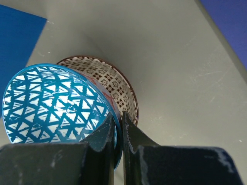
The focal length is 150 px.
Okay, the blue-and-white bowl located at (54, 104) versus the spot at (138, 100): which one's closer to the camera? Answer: Should be the blue-and-white bowl located at (54, 104).
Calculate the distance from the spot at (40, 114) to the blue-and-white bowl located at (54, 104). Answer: roughly 17 millimeters
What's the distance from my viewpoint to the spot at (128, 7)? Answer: Around 186 millimeters.
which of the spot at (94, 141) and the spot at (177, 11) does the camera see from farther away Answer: I think the spot at (177, 11).
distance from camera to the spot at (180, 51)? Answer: The camera is 183 millimeters from the spot at (180, 51).
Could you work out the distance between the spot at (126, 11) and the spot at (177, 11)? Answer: Just about 61 millimeters.
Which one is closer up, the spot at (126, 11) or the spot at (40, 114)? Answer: The spot at (40, 114), by the look of it.
